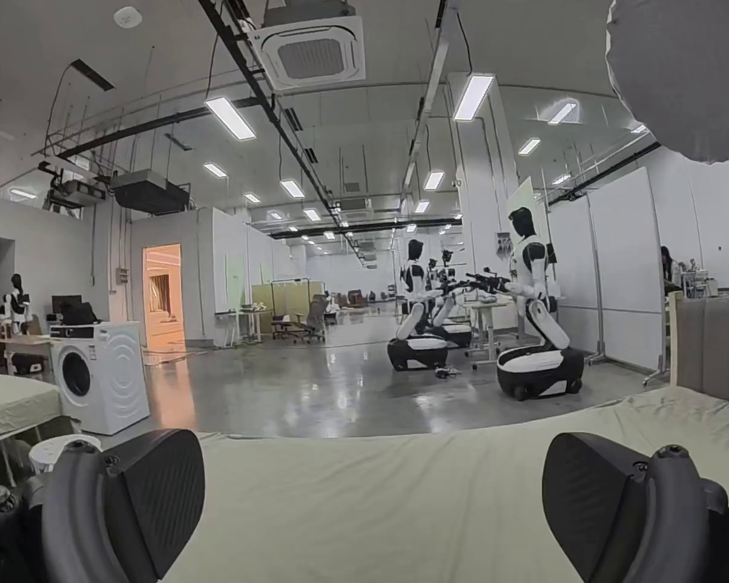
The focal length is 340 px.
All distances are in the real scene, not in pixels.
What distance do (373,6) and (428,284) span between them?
4.241m

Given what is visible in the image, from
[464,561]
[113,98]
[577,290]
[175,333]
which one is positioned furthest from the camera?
[175,333]

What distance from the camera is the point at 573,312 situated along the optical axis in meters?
3.716

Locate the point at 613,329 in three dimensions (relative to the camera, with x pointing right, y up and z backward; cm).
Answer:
(253.8, -41.5, -290.9)

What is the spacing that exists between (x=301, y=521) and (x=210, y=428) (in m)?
2.288

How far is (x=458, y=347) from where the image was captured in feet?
16.805

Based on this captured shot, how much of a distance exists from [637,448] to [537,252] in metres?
2.020

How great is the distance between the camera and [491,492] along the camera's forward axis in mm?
682

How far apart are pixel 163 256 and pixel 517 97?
899.0cm

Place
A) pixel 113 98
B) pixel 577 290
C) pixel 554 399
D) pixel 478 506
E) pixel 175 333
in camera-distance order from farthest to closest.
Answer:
pixel 175 333 → pixel 113 98 → pixel 577 290 → pixel 554 399 → pixel 478 506

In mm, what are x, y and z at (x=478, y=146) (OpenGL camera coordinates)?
(2261, 2870, -6170)

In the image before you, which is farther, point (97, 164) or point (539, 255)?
point (97, 164)

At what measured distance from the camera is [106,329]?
2.140m

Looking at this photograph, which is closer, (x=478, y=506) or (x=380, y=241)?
(x=478, y=506)

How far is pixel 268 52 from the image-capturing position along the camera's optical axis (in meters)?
2.681

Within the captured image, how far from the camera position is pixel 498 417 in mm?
2320

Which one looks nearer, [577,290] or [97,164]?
[577,290]

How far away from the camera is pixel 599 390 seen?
7.749 ft

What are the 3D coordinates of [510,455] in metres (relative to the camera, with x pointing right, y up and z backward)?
(0.408, -0.469, -0.848)

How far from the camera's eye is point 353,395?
134.87 inches

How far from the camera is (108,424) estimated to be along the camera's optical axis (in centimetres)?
201.1

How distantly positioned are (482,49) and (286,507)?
6.941m

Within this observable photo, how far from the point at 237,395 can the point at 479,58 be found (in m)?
6.854
